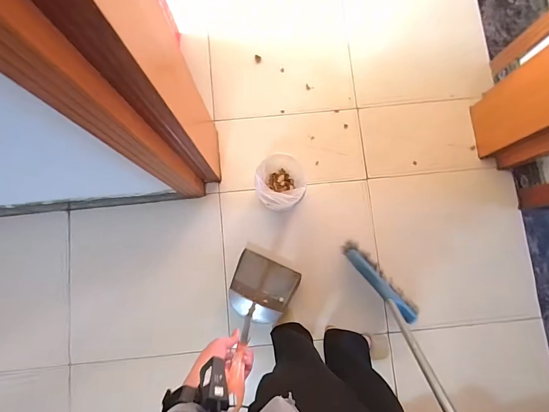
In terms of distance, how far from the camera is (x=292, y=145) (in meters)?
1.380

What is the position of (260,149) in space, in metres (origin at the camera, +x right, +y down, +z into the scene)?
(-0.061, -0.238, 1.380)

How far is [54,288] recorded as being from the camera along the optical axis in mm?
1496

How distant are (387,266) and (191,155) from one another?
3.746ft

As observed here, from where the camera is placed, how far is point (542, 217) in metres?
1.437

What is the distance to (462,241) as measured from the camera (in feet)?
5.041

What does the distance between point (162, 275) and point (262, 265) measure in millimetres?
513

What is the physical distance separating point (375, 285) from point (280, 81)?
951mm

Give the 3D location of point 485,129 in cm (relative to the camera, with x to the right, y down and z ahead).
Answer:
(89.2, -32.4, 139.4)

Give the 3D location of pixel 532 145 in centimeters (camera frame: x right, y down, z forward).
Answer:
(94.0, -22.2, 120.1)

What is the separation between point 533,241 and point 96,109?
1.701 meters

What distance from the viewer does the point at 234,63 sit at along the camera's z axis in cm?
147.0

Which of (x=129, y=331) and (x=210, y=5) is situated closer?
(x=129, y=331)

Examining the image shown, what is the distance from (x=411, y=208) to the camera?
5.306ft

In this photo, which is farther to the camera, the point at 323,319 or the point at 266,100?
the point at 266,100

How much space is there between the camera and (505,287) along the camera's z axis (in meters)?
1.459

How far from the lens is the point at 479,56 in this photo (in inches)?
58.62

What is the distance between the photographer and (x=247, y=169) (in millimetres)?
1388

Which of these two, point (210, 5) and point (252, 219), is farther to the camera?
point (210, 5)

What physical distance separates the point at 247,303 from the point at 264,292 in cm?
7.8

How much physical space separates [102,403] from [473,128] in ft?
6.355
